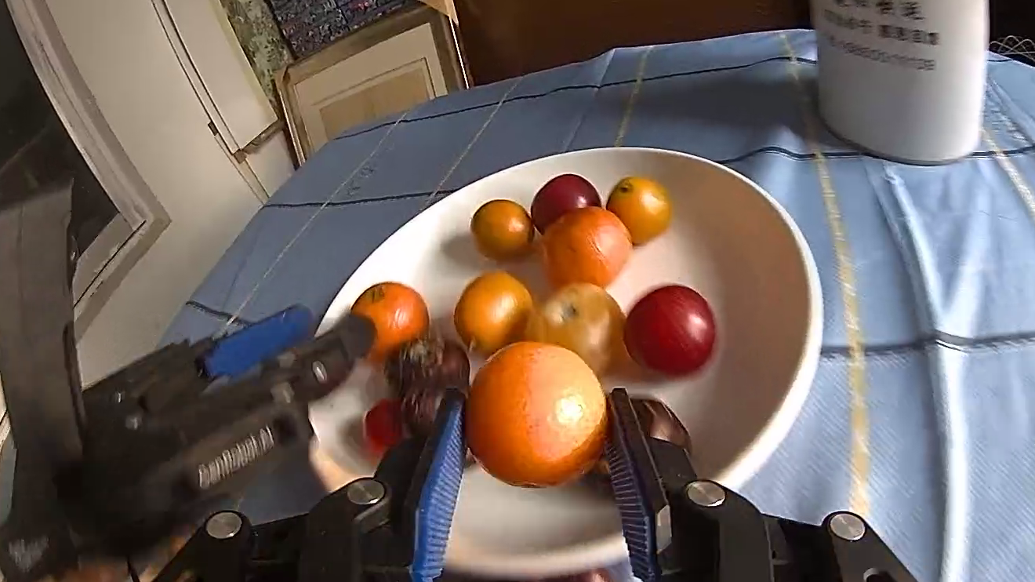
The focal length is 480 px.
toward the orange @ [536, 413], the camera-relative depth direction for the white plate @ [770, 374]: closer
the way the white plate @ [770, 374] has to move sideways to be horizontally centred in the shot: left.
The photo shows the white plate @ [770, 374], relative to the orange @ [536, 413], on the right.
